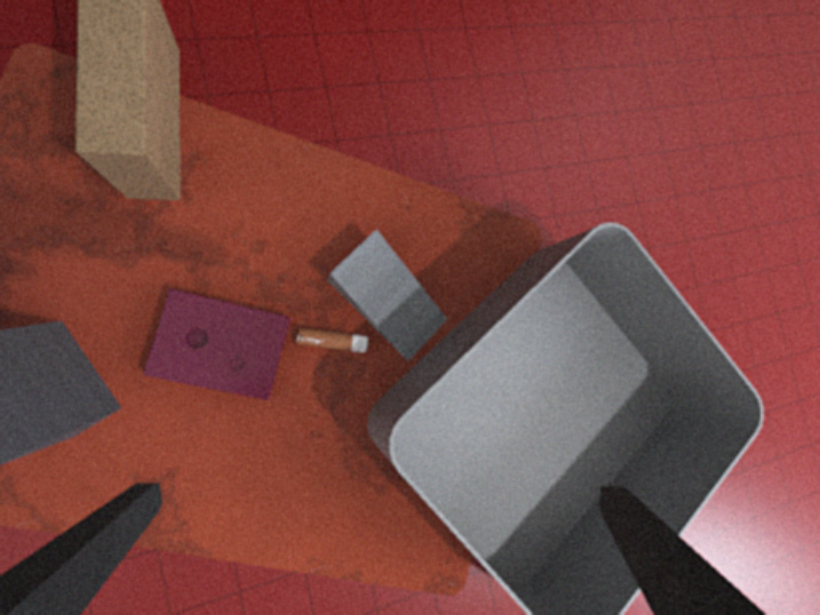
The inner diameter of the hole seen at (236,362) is 0.3 in.
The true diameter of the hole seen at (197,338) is 0.5 in.
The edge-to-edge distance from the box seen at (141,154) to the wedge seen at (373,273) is 4.0 in.
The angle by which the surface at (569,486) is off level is 0°.
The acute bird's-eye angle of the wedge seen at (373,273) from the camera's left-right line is 44°.
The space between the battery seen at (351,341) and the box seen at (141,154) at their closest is 4.3 in.
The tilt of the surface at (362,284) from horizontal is 19°.
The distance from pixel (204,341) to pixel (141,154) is 4.3 in.
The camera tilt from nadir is 15°.
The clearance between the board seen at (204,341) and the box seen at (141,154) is 2.2 in.
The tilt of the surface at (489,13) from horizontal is 0°.
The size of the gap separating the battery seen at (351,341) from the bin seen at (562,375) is 1.2 in.
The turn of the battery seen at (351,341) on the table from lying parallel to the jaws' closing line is 7°.
